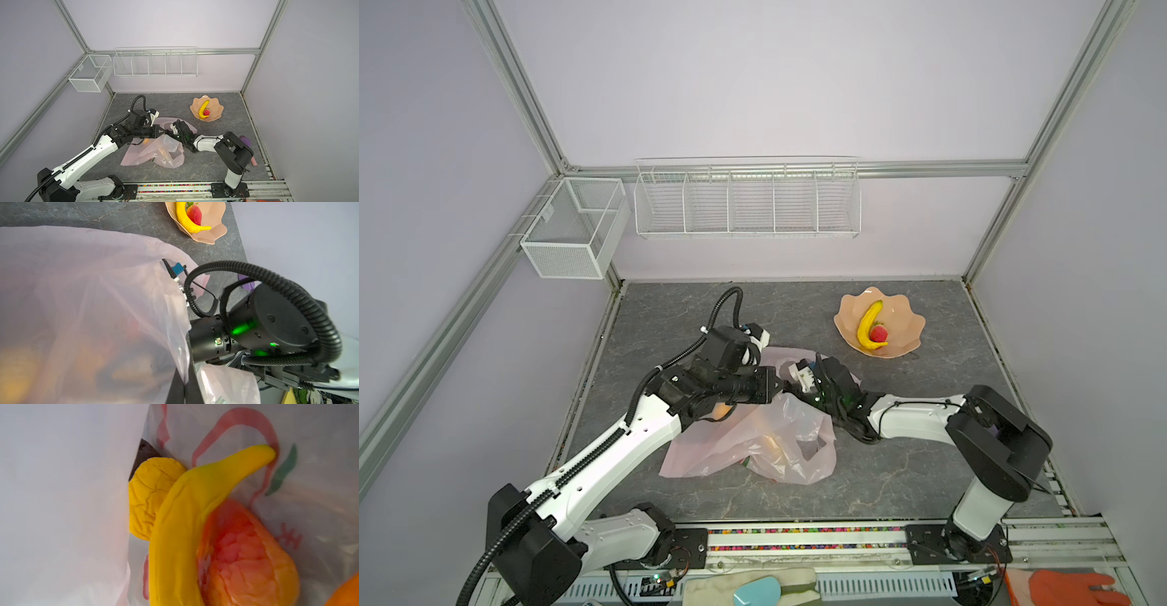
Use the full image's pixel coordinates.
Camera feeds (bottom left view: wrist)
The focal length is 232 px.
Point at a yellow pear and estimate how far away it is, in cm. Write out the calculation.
Location: (149, 494)
Endpoints: (129, 529), (167, 457)
Apparent size = √((167 − 129)² + (529 − 457)²) = 81 px
Physical size ≈ 6.1 cm
Distance from the camera = focal length × physical size / apparent size = 232 × 6.1 / 81 = 17.5 cm
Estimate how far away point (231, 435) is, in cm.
15.0
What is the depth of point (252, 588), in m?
0.107
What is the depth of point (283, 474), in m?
0.123
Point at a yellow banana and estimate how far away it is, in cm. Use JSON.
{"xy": [182, 565], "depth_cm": 11.2}
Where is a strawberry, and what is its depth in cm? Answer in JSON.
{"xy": [250, 565], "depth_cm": 11.0}
